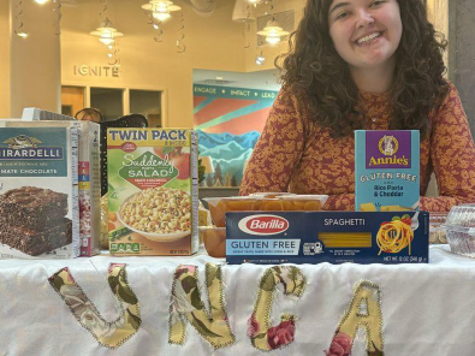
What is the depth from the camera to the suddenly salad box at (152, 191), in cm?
129.5
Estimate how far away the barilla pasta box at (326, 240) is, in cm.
120.9
